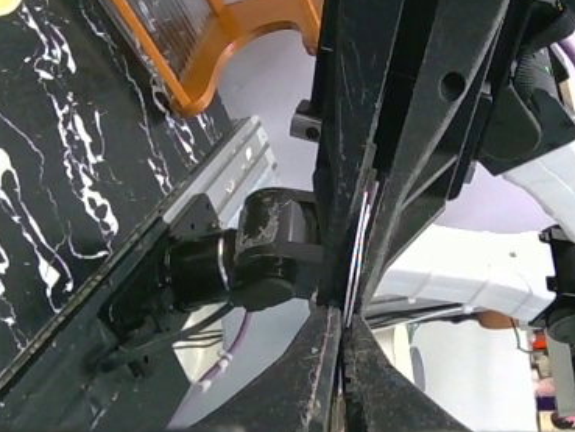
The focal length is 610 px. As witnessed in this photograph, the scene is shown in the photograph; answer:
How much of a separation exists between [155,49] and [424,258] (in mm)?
292

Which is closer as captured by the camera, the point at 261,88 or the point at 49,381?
the point at 49,381

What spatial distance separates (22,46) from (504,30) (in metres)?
0.35

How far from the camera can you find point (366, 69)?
0.660 feet

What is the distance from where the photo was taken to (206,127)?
66.7 cm

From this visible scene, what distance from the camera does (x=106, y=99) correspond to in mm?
516

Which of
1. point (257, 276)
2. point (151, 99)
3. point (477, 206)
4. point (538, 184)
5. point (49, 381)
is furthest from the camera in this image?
point (477, 206)

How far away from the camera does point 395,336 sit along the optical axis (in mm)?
858

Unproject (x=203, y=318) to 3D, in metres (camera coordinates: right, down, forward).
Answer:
(-0.077, 0.095, 0.572)

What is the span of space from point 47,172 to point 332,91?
0.922 feet

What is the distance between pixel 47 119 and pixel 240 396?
403mm

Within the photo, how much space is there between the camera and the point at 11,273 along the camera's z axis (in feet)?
1.28

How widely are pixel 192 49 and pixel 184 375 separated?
0.33 metres

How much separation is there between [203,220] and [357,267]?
1.415ft

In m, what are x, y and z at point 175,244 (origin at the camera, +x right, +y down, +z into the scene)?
(-0.096, 0.025, 0.542)

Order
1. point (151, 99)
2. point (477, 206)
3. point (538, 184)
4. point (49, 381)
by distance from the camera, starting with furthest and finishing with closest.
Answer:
point (477, 206)
point (151, 99)
point (49, 381)
point (538, 184)

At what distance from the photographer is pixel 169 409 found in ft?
1.66

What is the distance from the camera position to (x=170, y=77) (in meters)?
0.56

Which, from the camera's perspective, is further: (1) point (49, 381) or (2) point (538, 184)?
(1) point (49, 381)

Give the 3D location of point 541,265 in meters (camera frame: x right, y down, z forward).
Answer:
(0.211, 0.041, 0.488)

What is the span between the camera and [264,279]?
1.516 ft

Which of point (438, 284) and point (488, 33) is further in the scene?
point (438, 284)

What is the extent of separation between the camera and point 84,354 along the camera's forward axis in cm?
43.5
